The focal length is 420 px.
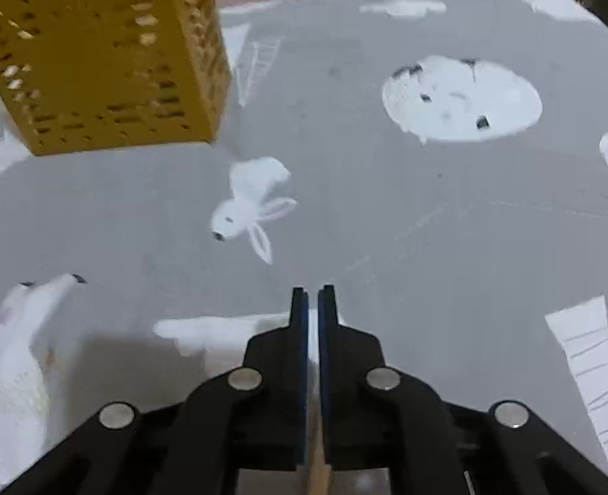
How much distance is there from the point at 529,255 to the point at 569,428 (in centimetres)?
8.5

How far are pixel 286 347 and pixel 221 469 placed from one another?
39 mm

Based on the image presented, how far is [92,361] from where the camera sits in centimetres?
16.8

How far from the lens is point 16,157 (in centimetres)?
25.7

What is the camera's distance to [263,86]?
0.269 meters

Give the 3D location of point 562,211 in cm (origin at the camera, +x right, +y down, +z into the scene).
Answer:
(13.8, -1.5, 19.0)

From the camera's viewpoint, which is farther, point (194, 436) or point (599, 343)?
point (599, 343)

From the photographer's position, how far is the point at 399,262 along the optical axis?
18.5cm

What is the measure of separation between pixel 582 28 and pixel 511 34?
101 millimetres

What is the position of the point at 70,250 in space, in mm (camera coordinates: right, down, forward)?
(-129, 5, 205)

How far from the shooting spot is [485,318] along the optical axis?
165mm

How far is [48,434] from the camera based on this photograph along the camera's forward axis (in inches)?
5.75

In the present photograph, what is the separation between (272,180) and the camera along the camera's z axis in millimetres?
220

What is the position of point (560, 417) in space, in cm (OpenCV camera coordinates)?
(10.1, 7.2, 13.4)

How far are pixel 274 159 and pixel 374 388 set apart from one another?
0.169 metres

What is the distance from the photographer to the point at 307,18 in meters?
0.318

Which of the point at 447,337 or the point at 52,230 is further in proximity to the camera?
the point at 52,230

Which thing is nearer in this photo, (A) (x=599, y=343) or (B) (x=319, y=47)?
(A) (x=599, y=343)

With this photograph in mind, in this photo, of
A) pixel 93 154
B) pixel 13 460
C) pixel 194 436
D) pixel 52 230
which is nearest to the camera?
pixel 194 436

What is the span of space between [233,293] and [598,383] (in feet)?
0.548

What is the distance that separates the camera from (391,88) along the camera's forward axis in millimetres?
256

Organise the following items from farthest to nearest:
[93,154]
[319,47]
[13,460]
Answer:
[319,47], [93,154], [13,460]

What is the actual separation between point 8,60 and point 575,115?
378mm
